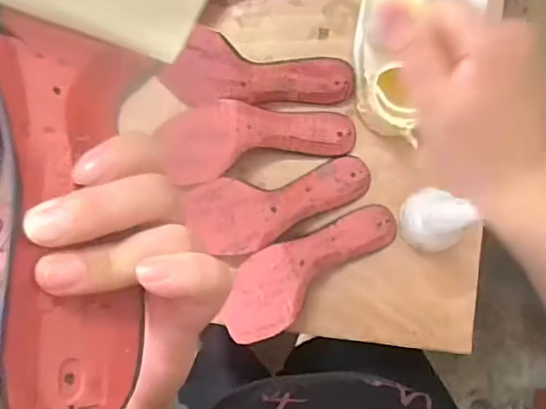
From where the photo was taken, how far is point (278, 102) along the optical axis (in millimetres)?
622

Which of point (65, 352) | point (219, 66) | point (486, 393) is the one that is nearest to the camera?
point (65, 352)

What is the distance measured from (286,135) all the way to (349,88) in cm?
9.0

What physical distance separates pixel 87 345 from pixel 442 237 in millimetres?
476

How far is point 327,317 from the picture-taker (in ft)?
1.993

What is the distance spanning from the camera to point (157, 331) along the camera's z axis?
217 mm

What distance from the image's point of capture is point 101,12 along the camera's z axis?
0.735 feet

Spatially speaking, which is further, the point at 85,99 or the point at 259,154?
the point at 259,154

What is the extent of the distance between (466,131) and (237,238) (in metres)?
0.327

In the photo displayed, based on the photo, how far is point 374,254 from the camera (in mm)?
628

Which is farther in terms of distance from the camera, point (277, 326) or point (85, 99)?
point (277, 326)

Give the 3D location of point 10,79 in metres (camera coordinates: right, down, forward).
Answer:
(-0.093, -0.044, 0.198)

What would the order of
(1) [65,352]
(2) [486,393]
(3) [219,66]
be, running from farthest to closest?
(2) [486,393], (3) [219,66], (1) [65,352]

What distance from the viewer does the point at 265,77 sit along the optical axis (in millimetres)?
610

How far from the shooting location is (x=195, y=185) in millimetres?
598

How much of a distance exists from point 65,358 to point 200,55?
0.441m

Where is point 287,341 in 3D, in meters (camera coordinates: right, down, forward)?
(0.029, 0.272, 1.108)

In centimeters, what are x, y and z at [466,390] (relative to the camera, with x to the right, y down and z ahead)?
(44.2, 42.4, 127.3)

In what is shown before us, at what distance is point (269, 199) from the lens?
1.921 feet

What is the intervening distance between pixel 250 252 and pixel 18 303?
410mm

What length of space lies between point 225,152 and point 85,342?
40.7cm

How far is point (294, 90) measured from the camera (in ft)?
2.036

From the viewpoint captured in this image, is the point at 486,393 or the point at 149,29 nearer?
the point at 149,29
